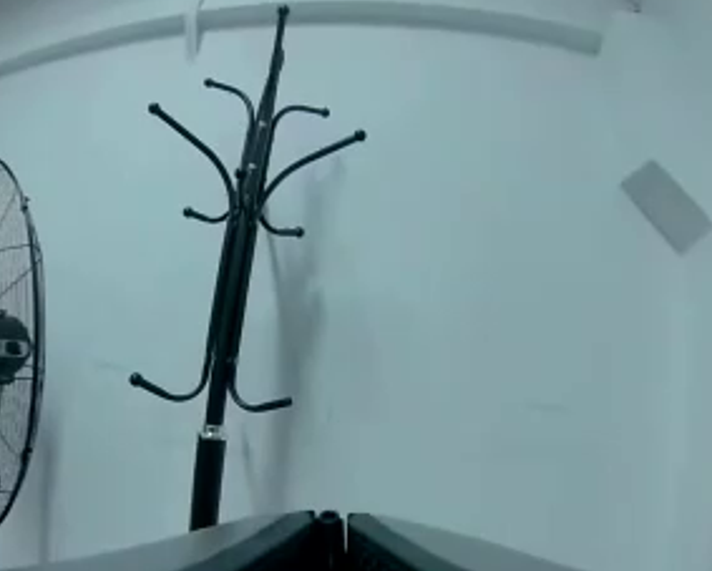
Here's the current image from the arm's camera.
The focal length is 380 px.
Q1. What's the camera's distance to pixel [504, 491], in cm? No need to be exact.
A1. 70 centimeters

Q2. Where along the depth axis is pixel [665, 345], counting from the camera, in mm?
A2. 767 millimeters

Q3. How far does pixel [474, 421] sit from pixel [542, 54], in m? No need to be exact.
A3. 1.06 meters

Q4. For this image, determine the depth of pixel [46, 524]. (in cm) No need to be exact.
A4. 69 centimeters

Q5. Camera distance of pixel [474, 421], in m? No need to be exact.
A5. 0.75 meters

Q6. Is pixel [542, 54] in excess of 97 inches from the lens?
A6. No

